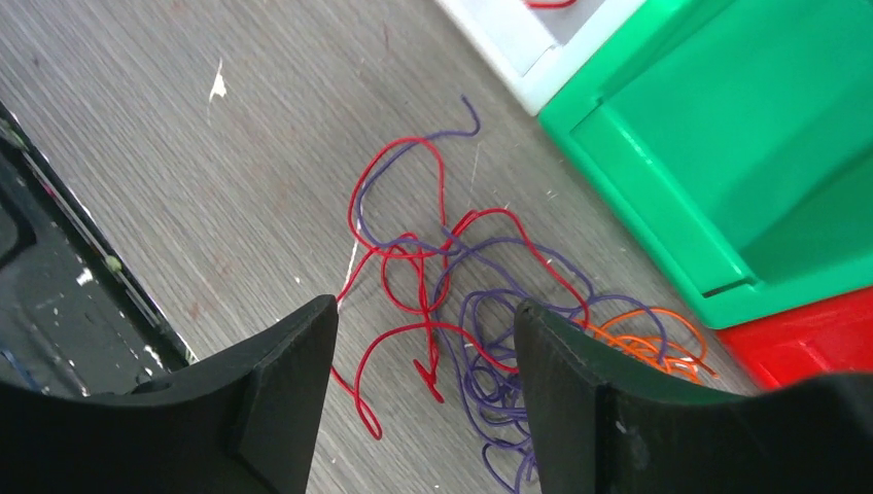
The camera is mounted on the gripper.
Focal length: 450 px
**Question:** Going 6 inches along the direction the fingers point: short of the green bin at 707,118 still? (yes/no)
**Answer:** no

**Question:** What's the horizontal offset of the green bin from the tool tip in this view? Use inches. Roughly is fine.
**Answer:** right 6 inches

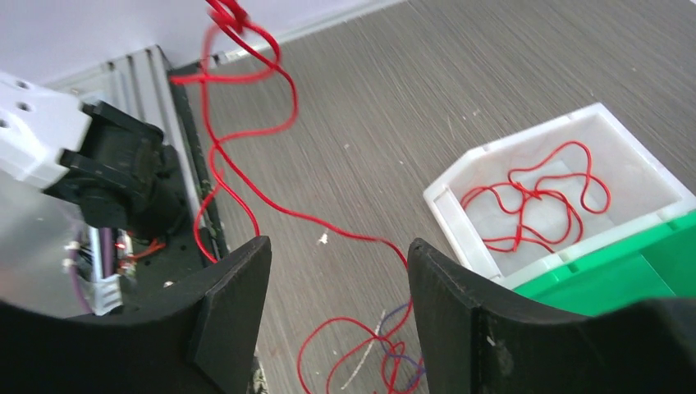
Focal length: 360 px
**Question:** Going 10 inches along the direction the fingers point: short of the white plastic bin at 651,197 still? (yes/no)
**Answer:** no

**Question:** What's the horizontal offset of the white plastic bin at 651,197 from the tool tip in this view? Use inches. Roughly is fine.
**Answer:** right 11 inches

